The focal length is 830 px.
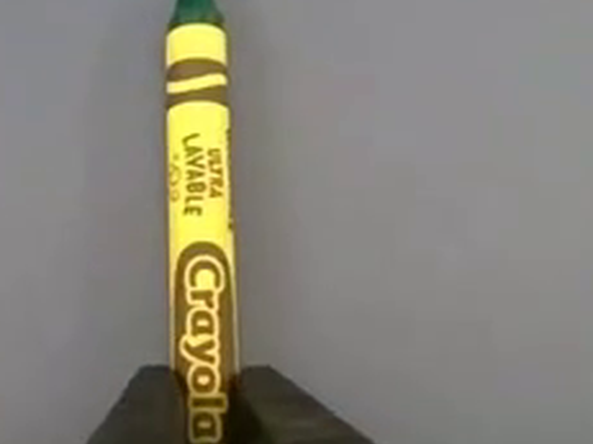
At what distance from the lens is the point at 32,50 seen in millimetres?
118

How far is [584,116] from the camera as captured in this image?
12.9 centimetres

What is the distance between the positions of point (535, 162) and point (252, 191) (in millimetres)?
40

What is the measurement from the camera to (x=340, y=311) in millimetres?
115

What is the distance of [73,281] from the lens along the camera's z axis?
11.0 cm

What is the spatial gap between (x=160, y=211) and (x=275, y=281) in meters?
0.018

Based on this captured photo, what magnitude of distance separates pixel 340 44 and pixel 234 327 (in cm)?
4.6

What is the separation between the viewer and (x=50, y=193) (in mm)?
113

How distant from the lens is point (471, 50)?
0.129 meters

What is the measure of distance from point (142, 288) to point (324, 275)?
0.025 meters

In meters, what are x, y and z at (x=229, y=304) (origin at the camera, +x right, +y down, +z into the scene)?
(-0.009, 0.010, 0.105)

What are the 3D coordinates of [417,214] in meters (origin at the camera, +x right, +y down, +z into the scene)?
(0.016, -0.001, 0.121)

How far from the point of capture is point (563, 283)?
4.78 inches

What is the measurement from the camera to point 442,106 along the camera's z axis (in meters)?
0.126

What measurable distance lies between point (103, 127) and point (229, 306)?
0.033 m

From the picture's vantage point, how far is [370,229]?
0.119 metres

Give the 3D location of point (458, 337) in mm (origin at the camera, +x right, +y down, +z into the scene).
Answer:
(21, 16, 117)
